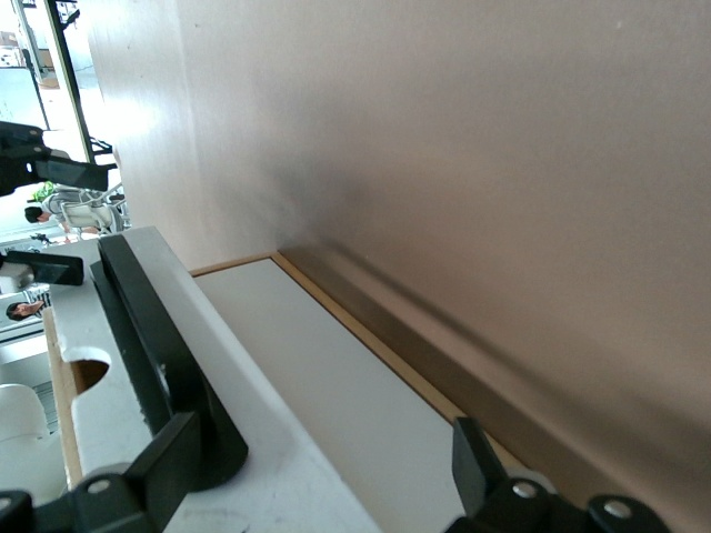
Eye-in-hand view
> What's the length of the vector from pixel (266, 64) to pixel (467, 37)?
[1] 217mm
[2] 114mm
[1] 217mm
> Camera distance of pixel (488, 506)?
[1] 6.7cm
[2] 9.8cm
[2] 9.8cm
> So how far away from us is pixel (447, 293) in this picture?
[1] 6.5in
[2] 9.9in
[2] 9.9in
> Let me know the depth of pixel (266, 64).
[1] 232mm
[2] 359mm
[2] 359mm
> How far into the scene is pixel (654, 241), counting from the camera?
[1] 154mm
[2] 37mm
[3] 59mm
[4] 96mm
[1] 154mm
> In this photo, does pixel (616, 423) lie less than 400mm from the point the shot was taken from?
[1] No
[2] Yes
[2] Yes
